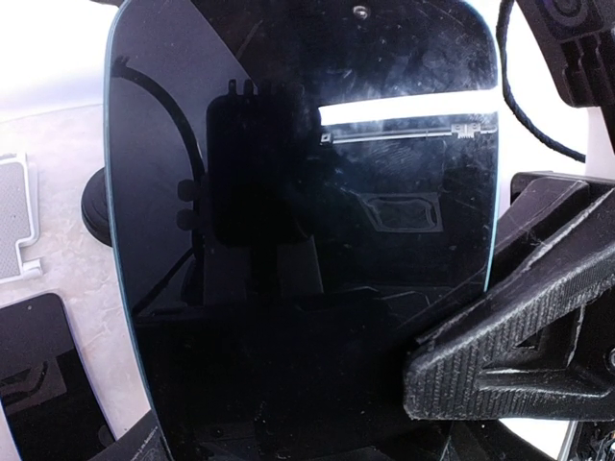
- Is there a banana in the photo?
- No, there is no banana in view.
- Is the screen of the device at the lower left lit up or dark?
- The screen is dark.
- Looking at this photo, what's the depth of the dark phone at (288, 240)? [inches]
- 2.1 inches.
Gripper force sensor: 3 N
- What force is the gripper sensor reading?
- The gripper force sensor reads 3 N.
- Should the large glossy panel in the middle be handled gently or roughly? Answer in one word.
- Gently
